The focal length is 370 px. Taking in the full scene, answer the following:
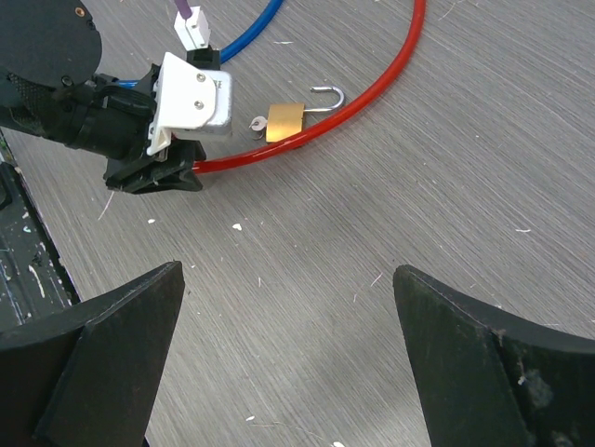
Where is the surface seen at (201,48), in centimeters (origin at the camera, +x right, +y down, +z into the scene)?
(-6.0, -11.8, 24.0)

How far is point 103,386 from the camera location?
89 mm

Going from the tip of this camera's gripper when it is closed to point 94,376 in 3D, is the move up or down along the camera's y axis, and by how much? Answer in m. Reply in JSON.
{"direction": "down", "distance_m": 0.017}

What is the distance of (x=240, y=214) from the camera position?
0.393 m

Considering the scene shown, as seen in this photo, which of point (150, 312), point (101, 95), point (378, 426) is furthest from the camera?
point (378, 426)

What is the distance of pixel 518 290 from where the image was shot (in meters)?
0.311

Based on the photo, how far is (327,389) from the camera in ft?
1.056

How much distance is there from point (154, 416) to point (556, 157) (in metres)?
0.452

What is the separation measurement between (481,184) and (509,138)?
5.6 centimetres

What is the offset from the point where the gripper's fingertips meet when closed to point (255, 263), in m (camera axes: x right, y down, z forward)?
(-0.036, 0.018, 0.223)

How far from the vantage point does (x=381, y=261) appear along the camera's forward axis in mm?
345

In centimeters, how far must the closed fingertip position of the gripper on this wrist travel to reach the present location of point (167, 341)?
5.2

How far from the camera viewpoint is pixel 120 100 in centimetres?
27.1

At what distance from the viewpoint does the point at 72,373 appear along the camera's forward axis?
0.249 feet

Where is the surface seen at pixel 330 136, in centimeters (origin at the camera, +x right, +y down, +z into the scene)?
(4.1, -9.9, 39.6)

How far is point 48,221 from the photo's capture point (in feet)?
1.482

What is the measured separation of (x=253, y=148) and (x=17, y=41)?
0.252 meters

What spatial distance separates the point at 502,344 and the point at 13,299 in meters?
0.515

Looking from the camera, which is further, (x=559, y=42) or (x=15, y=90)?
(x=559, y=42)

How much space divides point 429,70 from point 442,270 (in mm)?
219

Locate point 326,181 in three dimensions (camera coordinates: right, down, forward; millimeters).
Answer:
(36, -49, 382)

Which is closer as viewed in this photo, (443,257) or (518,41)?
(443,257)

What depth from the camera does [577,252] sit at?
0.309m

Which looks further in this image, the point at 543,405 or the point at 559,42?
the point at 559,42

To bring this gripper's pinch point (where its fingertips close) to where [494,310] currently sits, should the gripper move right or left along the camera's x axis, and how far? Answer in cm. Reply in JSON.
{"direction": "right", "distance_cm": 5.5}

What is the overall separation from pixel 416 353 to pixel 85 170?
0.472 meters

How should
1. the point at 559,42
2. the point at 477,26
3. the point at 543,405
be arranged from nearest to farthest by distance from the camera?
the point at 543,405, the point at 559,42, the point at 477,26
